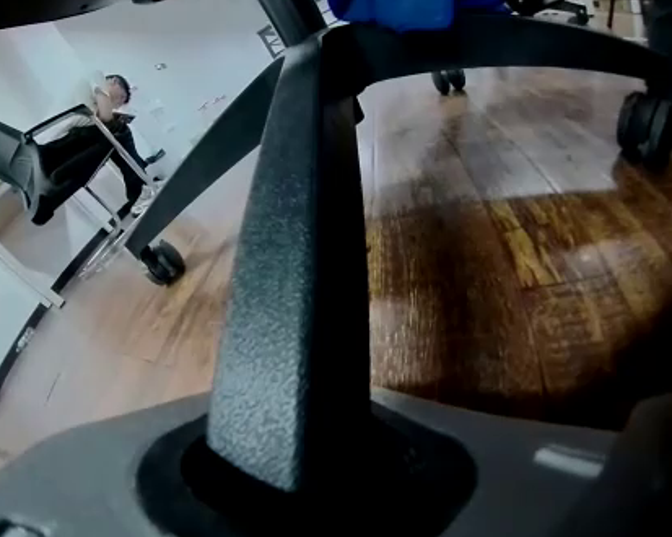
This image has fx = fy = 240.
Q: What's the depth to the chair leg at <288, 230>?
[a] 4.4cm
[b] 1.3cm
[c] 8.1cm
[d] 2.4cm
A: c
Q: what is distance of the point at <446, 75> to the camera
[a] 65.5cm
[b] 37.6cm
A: b
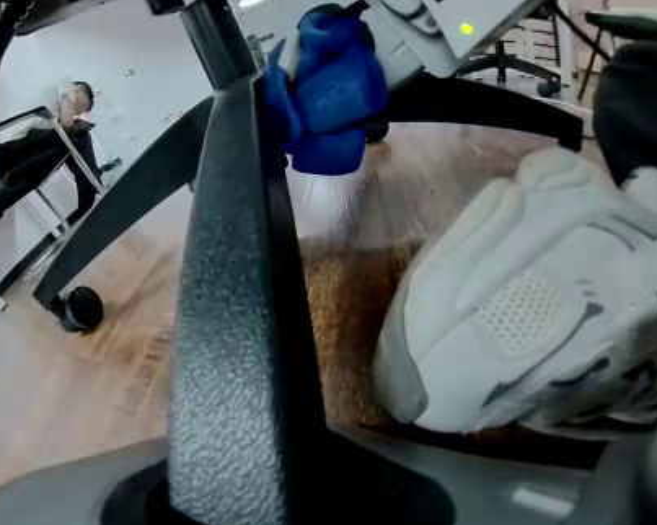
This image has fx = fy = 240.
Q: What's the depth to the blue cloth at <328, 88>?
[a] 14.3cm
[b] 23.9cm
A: a
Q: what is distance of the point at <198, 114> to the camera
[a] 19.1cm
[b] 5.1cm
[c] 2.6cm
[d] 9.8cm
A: a
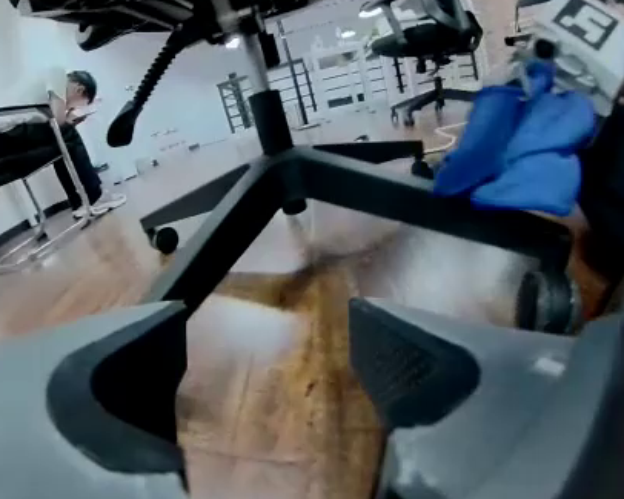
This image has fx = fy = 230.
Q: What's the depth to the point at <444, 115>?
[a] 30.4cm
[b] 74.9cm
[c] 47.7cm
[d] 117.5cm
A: d
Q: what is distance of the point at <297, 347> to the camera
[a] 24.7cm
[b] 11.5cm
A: a
